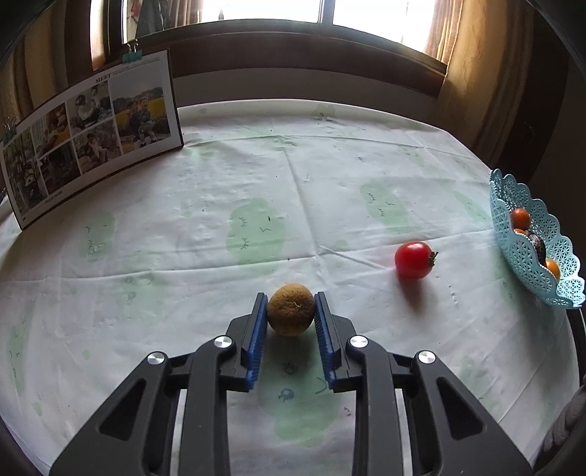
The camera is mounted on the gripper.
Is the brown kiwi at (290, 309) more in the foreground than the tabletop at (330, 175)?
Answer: Yep
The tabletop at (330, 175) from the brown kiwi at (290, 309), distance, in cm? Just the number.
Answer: 15.8
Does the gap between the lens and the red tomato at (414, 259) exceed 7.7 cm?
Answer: Yep
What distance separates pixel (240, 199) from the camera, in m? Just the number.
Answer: 0.190
